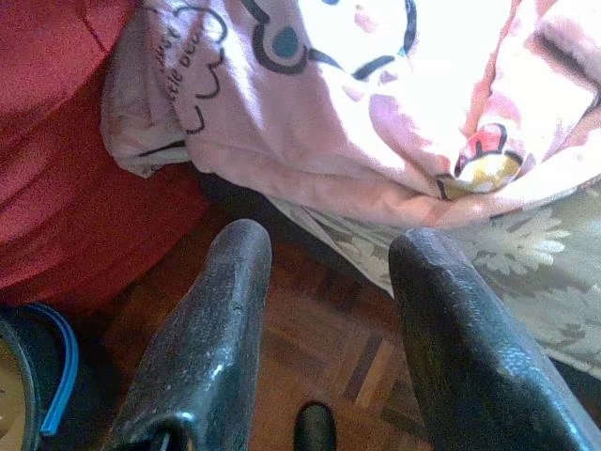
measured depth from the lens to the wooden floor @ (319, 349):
675 millimeters
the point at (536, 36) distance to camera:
296 millimeters
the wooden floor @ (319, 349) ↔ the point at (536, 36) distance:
552 millimeters
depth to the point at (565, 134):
269 millimeters
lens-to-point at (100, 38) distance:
320 millimeters
